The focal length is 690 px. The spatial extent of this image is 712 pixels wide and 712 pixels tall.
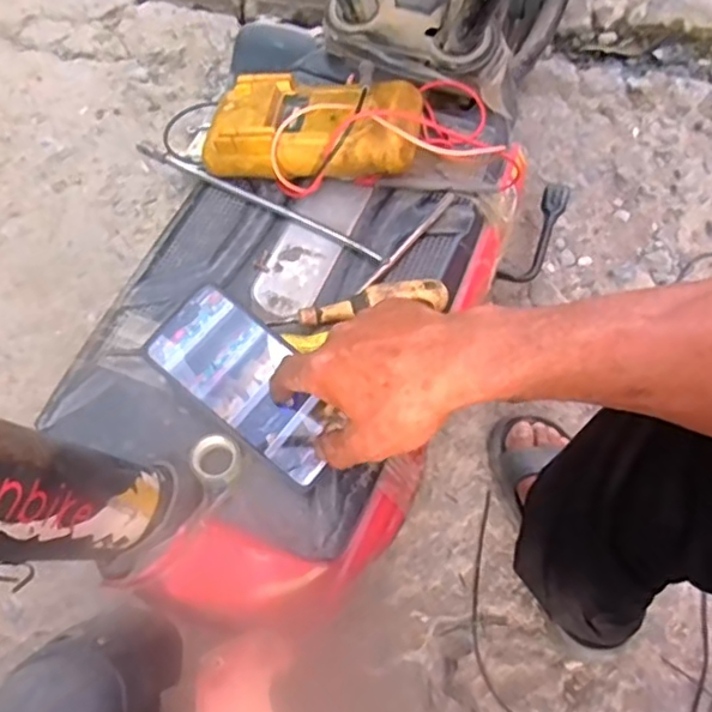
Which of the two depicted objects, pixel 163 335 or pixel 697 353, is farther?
pixel 163 335

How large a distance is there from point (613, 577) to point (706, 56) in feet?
3.490

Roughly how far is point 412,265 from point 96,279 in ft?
1.982

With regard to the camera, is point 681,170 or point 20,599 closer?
point 20,599

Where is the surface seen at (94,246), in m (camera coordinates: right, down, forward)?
(-0.395, -0.166, 1.034)

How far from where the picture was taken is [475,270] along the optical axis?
609mm

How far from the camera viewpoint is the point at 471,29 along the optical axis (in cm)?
60.8

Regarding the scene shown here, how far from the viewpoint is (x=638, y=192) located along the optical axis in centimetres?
107.1

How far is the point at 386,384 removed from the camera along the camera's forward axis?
1.243ft

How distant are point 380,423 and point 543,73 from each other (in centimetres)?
100.6

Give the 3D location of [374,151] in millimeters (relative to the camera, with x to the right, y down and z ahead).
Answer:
(15, -169, 566)

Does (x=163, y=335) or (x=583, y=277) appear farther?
(x=583, y=277)

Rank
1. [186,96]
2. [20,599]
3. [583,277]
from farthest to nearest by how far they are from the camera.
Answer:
[186,96] → [583,277] → [20,599]

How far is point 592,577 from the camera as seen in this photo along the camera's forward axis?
0.655m

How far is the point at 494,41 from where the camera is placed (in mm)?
656

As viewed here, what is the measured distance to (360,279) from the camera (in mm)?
578

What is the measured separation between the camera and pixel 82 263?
3.354 ft

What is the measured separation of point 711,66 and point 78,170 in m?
1.124

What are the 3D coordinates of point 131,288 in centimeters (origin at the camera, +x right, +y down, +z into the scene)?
(-19.0, -5.7, 57.9)

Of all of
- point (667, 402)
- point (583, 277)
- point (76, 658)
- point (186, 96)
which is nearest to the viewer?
point (667, 402)

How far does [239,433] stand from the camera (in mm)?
494

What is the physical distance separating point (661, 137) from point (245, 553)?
990 mm

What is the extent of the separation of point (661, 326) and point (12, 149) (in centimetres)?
111.1
